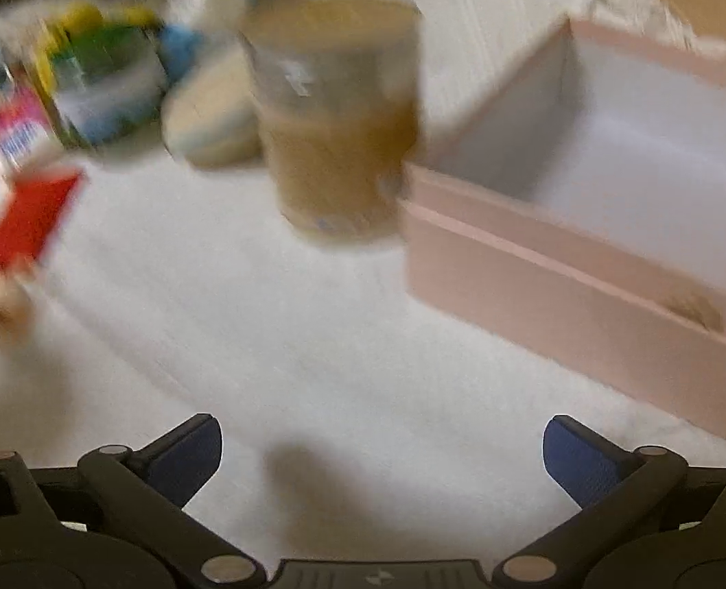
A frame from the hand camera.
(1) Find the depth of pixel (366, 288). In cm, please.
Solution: around 22.1 centimetres
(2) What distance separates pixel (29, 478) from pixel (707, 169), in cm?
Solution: around 34.4 centimetres
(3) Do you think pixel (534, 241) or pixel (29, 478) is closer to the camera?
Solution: pixel (29, 478)
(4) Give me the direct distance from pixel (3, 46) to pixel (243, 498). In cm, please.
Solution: around 41.6 centimetres
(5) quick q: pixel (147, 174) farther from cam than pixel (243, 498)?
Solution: yes
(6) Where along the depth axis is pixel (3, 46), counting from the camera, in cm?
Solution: around 31.6 centimetres
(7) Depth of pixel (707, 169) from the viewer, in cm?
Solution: around 25.5 centimetres
